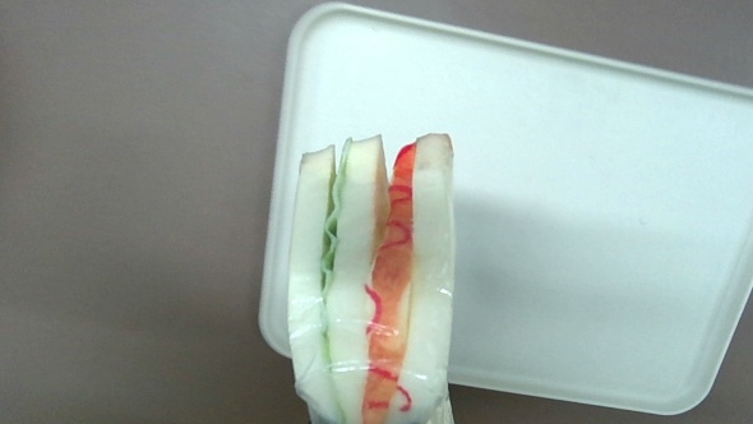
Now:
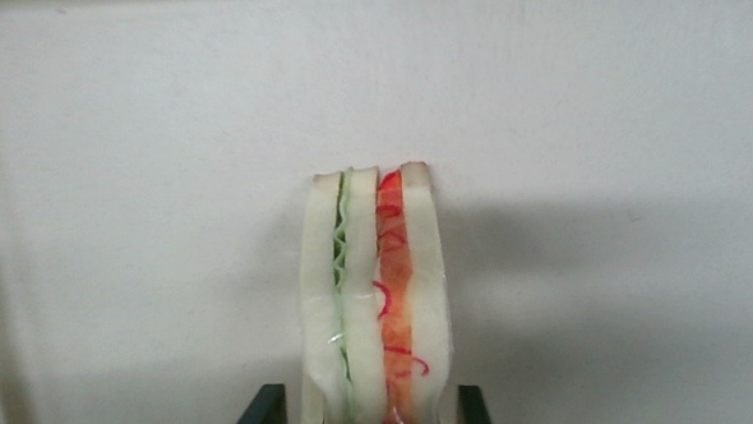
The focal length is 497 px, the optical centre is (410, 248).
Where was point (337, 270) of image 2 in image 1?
moved
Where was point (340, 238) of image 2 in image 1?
moved
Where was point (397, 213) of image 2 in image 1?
moved
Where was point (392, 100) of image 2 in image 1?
[535, 124]
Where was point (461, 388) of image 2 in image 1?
on the gripper
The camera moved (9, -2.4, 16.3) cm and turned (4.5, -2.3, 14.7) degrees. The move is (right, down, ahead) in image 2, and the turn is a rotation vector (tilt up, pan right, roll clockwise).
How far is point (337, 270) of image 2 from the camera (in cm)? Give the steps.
Match in image 1: it moved, so can't triangulate
Depth by eye: about 15.7 cm
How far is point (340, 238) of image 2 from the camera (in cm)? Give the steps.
Match in image 1: it moved, so can't triangulate
Depth by eye: about 16.5 cm
